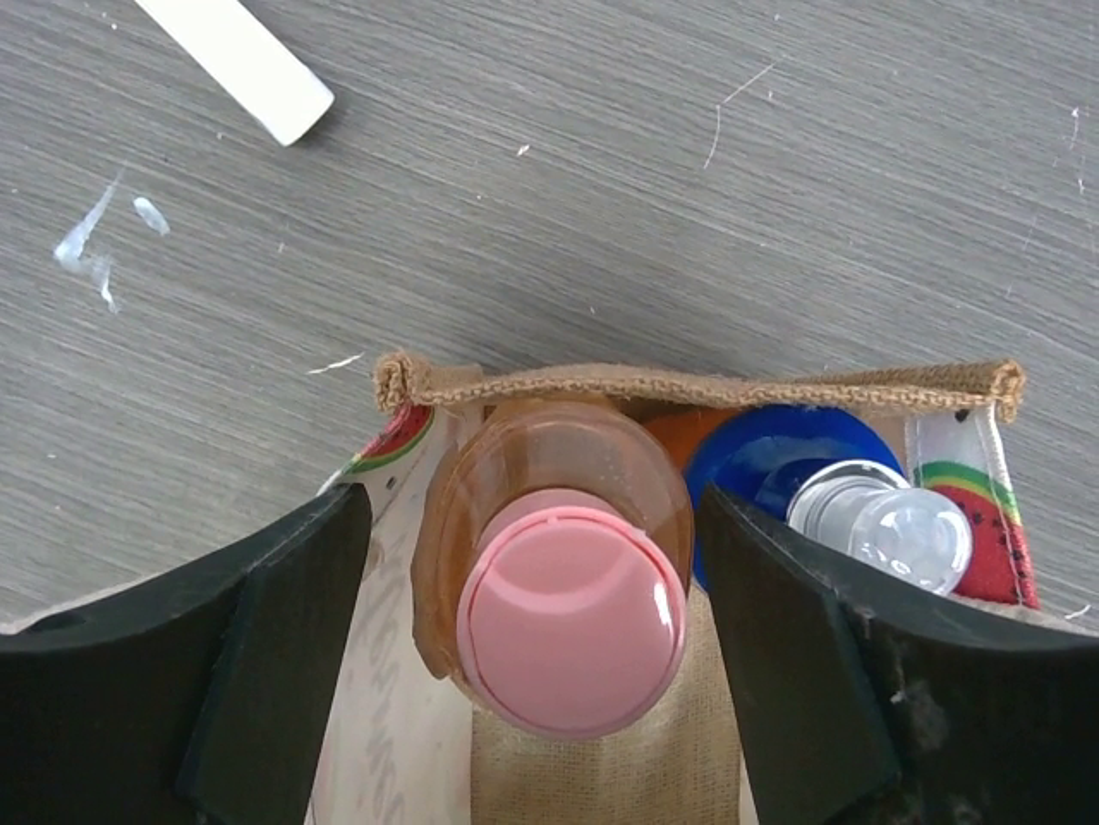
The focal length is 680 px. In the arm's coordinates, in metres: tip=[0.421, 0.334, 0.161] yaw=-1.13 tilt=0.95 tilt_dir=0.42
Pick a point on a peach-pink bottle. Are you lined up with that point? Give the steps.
Peach-pink bottle: at (552, 566)
Spot straight below the gripper: (530, 501)
Error right in the image ≈ 0.003 m
Error up in the image ≈ -0.007 m
Image right, in the arm's axes = (cos(yaw), sin(yaw)) = (cos(-1.13), sin(-1.13)) = (0.427, -0.904)
Image up, in the arm's axes = (-sin(yaw), cos(yaw)) = (0.904, 0.427)
Move = error right × image right + error up × image up = 0.003 × (0.427, -0.904) + (-0.007) × (0.904, 0.427) = (-0.005, -0.006) m
Target = tip + move = (0.421, 0.334) + (-0.005, -0.006) = (0.416, 0.328) m
Distance to move = √((-0.005)² + (-0.006)²) = 0.008 m
Lined up (within 0.02 m)? 0.008 < 0.02, so yes
